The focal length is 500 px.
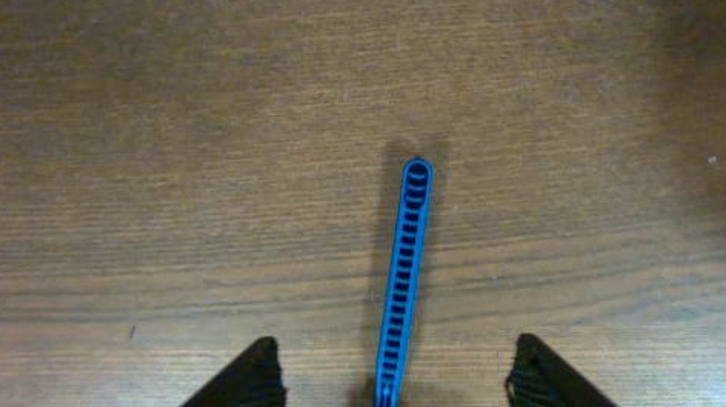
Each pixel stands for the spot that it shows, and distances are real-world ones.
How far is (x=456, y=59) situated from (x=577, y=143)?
0.185ft

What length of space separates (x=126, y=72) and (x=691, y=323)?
0.244 metres

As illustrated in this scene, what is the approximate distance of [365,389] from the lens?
20.3cm

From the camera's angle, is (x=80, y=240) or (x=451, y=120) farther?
(x=80, y=240)

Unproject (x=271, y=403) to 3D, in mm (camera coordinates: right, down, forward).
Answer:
(-16, 35, 90)

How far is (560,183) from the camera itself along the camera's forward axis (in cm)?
18.4

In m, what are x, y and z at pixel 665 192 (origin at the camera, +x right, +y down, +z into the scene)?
(0.113, -0.004, 0.178)

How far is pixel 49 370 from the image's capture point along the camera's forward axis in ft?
0.738

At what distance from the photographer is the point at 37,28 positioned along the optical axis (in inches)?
8.50

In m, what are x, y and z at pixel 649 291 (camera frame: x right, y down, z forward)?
(0.109, 0.033, 0.182)

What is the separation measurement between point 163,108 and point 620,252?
18.9cm

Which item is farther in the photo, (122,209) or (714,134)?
(122,209)

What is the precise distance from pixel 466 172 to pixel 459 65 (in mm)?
41

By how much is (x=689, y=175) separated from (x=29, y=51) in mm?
270

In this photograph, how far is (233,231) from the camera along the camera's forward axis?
0.680ft

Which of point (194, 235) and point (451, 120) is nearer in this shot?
point (451, 120)

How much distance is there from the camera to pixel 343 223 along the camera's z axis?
199 mm

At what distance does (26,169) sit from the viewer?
0.221m

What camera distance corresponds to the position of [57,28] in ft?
0.703

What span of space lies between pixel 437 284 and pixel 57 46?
0.608 ft

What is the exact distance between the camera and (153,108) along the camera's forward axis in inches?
8.25
